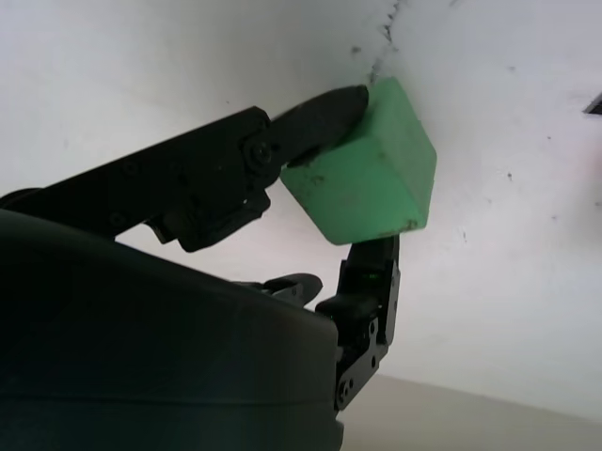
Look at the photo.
Q1. Check whether the distance from the camera to the spot at pixel 589,211 is below 300 millimeters.
A1. yes

Q2. For my depth test, please say which of the spot at pixel 569,275 and the spot at pixel 102,78 is the farther object.
A2. spot at pixel 569,275

Q3. i need the depth for the spot at pixel 588,244
Report lengths in mm. No need to be exact.
A3. 264

